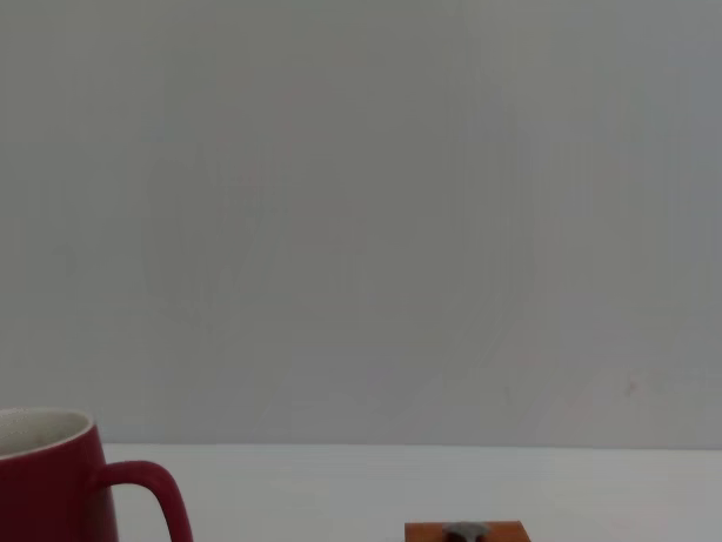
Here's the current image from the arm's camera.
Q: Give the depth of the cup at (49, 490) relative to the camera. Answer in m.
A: 0.279 m
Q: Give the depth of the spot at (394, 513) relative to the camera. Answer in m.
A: 0.425 m
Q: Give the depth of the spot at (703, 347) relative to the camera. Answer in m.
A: 0.517 m
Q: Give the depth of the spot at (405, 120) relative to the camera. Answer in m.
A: 0.511 m
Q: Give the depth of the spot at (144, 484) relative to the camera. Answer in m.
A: 0.298 m
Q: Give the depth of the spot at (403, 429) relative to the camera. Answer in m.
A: 0.544 m
